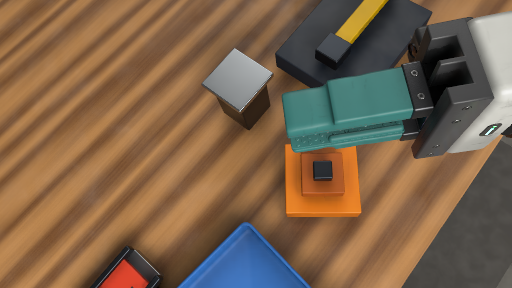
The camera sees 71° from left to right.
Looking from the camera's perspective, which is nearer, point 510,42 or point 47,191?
point 510,42

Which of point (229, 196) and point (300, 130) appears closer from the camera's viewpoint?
point (300, 130)

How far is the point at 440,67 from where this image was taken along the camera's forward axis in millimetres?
188

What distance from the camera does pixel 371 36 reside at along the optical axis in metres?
0.502

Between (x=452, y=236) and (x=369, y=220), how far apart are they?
881 millimetres

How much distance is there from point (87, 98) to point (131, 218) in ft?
0.687

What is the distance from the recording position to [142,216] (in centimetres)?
49.0

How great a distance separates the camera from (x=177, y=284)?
0.454 meters

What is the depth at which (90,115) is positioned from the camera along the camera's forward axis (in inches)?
21.79

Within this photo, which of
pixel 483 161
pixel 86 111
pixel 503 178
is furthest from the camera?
pixel 503 178

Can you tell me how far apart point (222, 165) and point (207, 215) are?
0.232 feet

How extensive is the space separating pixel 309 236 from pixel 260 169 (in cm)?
10.8

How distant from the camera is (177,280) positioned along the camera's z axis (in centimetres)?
45.6

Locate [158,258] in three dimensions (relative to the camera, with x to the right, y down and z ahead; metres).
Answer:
(-0.126, 0.148, 0.468)

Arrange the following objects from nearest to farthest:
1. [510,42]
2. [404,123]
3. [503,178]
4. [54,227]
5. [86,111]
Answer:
[510,42] < [404,123] < [54,227] < [86,111] < [503,178]

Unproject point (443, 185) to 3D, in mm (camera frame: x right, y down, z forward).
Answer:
(236, 52, 457)

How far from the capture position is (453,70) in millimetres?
192

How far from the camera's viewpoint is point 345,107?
0.213 m

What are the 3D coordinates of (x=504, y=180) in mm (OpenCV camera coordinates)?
(822, 121, 1199)

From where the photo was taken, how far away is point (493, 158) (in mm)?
1227

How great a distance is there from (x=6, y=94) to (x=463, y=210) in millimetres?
1269

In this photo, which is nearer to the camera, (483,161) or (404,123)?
(404,123)

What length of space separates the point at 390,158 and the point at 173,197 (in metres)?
0.295
